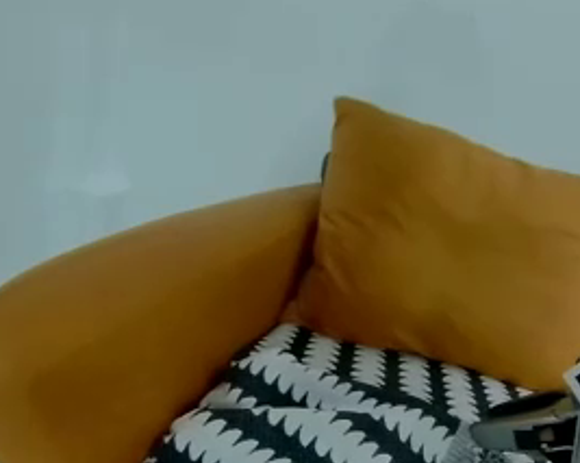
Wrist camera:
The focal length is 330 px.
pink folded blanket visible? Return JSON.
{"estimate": false}

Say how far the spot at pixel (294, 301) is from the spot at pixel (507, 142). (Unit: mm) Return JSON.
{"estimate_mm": 501}

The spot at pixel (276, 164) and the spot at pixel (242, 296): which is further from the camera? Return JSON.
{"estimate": "spot at pixel (276, 164)"}

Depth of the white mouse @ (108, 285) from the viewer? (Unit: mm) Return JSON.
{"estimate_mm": null}

